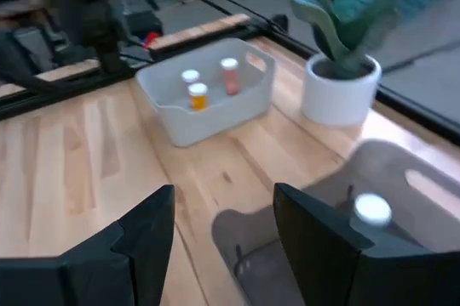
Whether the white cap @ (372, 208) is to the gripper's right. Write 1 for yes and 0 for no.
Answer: 1
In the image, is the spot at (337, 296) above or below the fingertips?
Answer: Below
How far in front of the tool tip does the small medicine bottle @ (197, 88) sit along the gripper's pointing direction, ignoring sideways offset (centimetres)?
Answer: 33.1 cm
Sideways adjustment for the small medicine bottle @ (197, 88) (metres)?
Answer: Left by 0.020 m
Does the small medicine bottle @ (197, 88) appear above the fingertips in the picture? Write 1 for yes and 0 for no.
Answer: 1
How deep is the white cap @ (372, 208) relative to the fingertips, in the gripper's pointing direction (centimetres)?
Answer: 10.2 cm
